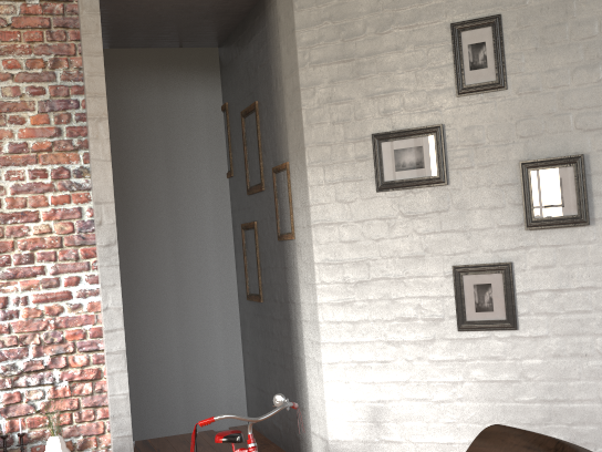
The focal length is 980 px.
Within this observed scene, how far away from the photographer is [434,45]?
5052mm

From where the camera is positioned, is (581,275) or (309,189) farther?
(309,189)

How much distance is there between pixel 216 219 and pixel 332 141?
8.18ft

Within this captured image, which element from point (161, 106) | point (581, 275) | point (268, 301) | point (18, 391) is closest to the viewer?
point (581, 275)

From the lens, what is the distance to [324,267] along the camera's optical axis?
546 cm

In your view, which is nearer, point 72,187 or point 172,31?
point 72,187

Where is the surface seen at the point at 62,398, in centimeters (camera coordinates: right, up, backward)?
(-122, -89, -521)

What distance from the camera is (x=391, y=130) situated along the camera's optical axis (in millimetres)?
5207

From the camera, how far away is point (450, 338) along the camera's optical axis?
5052 millimetres

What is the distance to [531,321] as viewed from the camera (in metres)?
4.81

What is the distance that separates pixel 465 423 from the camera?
5023 millimetres

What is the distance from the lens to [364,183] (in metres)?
5.31

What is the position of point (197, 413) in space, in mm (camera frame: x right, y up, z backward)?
(-784, -1434, -7632)

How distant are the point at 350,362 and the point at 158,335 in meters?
2.57

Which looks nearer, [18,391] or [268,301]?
[18,391]

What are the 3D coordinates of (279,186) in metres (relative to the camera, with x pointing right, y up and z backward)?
(-0.13, 0.25, -6.22)

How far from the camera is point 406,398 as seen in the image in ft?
17.1

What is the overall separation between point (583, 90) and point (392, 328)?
1609mm

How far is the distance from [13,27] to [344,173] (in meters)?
1.88

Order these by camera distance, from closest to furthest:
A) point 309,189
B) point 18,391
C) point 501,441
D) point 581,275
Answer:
point 501,441 → point 581,275 → point 18,391 → point 309,189

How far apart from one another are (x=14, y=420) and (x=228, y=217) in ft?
9.62

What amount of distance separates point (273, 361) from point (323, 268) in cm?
146

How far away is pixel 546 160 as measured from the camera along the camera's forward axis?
4703 millimetres
